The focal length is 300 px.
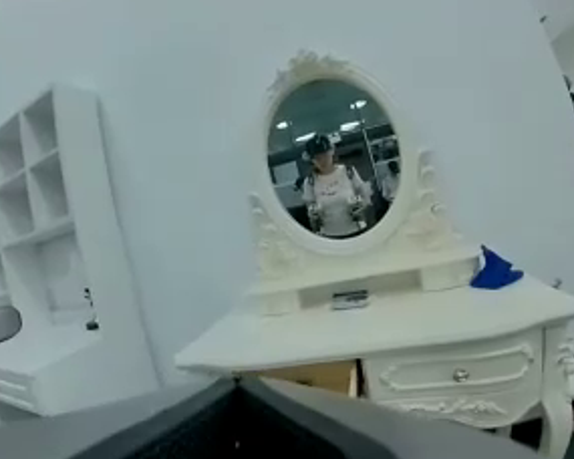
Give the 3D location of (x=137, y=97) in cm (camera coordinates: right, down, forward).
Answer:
(-65.9, -60.5, 120.0)

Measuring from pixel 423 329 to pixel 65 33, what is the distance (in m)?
2.180

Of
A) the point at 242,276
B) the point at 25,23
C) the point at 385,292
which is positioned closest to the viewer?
the point at 385,292

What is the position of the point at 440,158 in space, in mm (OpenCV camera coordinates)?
(500, -227, 948)

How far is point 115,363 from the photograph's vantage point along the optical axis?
43.03 inches

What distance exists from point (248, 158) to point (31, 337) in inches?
54.43

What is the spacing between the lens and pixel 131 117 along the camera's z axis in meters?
1.216

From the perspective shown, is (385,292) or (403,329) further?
(385,292)

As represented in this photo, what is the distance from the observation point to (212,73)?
1.105m

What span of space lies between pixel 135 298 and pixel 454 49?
1.622m

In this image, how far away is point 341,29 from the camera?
3.217 ft

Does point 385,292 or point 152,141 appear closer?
point 385,292

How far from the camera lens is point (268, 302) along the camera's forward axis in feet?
3.188

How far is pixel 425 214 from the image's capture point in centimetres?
96.1

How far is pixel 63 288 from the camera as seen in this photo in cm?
139.0

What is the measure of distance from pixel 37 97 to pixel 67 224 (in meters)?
0.638

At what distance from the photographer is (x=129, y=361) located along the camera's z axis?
116.8 cm

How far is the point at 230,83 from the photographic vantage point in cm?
109.1

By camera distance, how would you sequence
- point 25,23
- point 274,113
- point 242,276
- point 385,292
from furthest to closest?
point 25,23 > point 242,276 > point 274,113 > point 385,292

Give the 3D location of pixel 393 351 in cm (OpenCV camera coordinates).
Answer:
(23.2, 25.7, 62.4)

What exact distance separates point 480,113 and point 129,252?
148.9 centimetres

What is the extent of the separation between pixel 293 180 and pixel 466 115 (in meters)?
0.623
